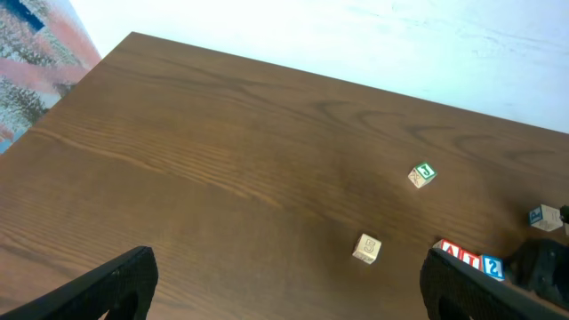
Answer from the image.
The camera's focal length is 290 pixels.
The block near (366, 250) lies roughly 363 mm from the fingertips.
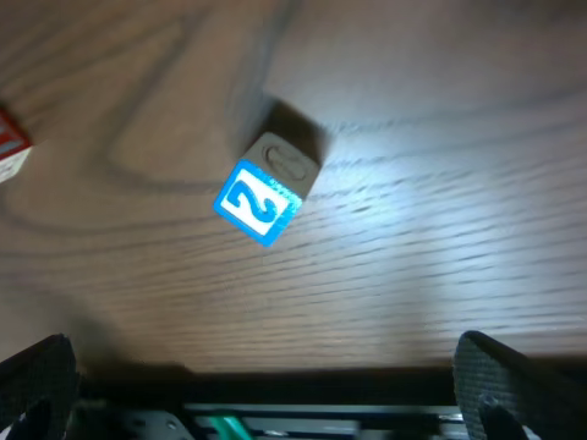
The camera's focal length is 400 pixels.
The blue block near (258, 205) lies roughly 73 mm from the fingertips.
